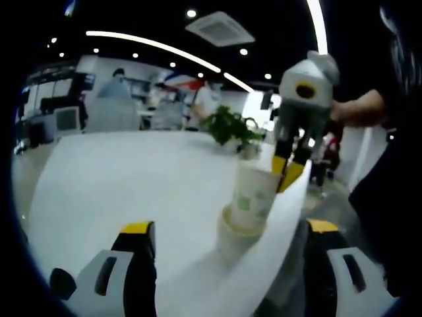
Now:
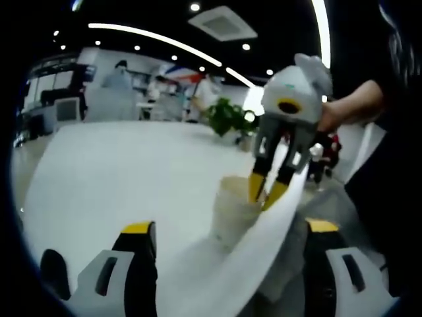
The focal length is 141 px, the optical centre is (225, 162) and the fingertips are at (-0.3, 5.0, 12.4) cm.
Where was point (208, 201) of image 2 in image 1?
[212, 214]
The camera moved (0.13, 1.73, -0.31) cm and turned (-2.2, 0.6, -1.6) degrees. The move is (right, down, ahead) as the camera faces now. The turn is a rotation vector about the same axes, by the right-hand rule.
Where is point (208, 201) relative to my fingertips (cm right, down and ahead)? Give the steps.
Match in image 1: (212, 214)
Lens distortion: small
With the camera's turn undone = (212, 214) rotated by (2.2, -0.6, 1.6) degrees = (209, 208)
Disparity in y = 208 - 201 = 7 px, too small to triangulate
Estimated depth ≈ 34.0 cm
Right of the camera ≈ -4.1 cm
Down from the camera ≈ 9.8 cm
From the fingertips = (right, down, depth) - fingertips = (-4.1, 9.8, 34.0) - (-0.3, 5.0, 12.4) = (-3.8, 4.8, 21.6) cm
Between the fingers? no
